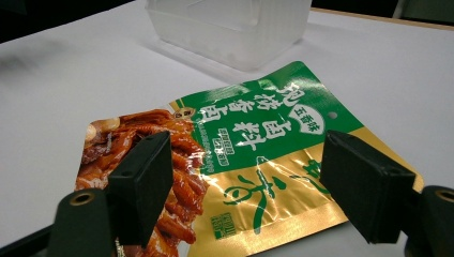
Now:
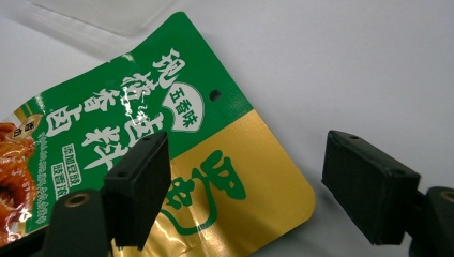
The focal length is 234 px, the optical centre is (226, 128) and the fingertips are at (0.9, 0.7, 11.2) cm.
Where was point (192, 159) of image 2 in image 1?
[320, 150]
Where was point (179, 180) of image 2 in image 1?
[313, 161]
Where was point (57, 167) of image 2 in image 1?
[216, 140]
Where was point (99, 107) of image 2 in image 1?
[241, 109]
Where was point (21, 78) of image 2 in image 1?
[160, 85]
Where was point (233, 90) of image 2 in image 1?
[347, 114]
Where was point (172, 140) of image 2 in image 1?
[302, 137]
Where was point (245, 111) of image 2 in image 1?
[357, 127]
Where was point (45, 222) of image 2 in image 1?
[214, 172]
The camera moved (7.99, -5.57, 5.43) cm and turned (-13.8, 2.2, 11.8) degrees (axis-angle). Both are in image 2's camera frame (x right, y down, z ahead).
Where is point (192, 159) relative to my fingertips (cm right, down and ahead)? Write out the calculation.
Same point in image 1: (320, 150)
Lens distortion: small
Without the rotation = (320, 150) rotated by (13.8, -2.2, -11.8) degrees = (308, 75)
Shift in x = 308 - 192 = 116 px
Pixels from centre = 308 - 226 = 82 px
Depth = (focal length * move right - pixels from centre * move ahead) / shift = (234 * 7.99 - 82 * 5.43) / 116 = (1869.66 - 445.26) / 116 = 1424.4 / 116 = 12.3 cm
Right of the camera = (x - centre x) * depth / focal length = (192 - 226) * 12.3 / 234 = -1.8 cm
Down from the camera = (y - centre y) * depth / focal length = (159 - 128) * 12.3 / 234 = 1.6 cm
Offset = (right, down, depth) - fingertips = (-1.8, 1.6, 12.3) - (0.9, 0.7, 11.2) = (-2.7, 0.9, 1.1) cm
Would closing now pinch that exact spot? maybe
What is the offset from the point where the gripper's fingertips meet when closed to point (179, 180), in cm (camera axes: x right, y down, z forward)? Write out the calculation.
Same point in image 1: (313, 161)
Lens distortion: small
Without the rotation = (313, 161) rotated by (13.8, -2.2, -11.8) degrees = (302, 87)
Shift in x = 302 - 179 = 123 px
Pixels from centre = 302 - 226 = 76 px
Depth = (focal length * move right - pixels from centre * move ahead) / shift = (234 * 7.99 - 76 * 5.43) / 123 = (1869.66 - 412.68) / 123 = 1456.98 / 123 = 11.8 cm
Right of the camera = (x - centre x) * depth / focal length = (179 - 226) * 11.8 / 234 = -2.4 cm
Down from the camera = (y - centre y) * depth / focal length = (180 - 128) * 11.8 / 234 = 2.6 cm
Offset = (right, down, depth) - fingertips = (-2.4, 2.6, 11.8) - (0.9, 0.7, 11.2) = (-3.3, 1.9, 0.6) cm
Would closing now pinch that exact spot? no
